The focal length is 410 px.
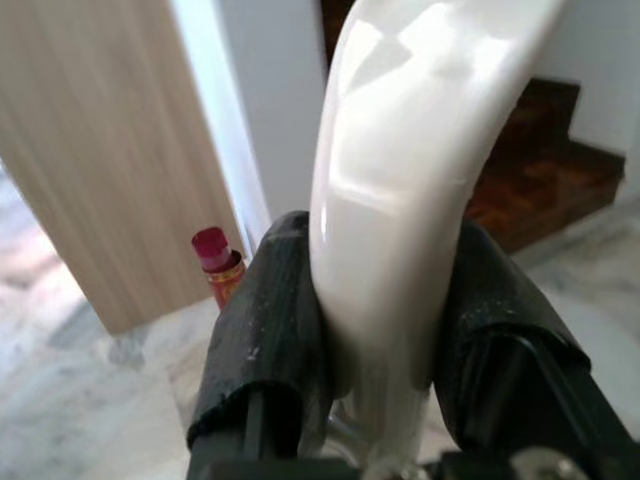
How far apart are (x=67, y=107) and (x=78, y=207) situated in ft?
0.76

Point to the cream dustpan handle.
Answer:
(398, 190)

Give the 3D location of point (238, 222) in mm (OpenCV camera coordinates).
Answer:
(-218, -48, 1101)

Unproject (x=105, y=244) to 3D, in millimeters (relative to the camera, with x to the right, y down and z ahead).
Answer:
(-544, 12, 1046)

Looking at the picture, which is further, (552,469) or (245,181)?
(245,181)

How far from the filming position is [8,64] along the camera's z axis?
0.81 metres

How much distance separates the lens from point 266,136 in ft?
2.10

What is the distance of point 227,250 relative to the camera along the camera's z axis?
993 millimetres

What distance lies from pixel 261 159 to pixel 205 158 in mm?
420

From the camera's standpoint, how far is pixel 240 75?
22.60 inches

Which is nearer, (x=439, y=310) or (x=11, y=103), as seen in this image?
(x=439, y=310)

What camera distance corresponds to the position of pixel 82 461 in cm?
89.2

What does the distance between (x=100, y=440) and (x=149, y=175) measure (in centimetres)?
61.4

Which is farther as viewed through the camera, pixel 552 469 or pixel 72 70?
pixel 72 70

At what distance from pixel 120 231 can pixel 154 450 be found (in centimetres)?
52.1

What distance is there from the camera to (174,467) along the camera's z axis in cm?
85.2

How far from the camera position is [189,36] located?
2.508ft

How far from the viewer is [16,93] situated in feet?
2.73
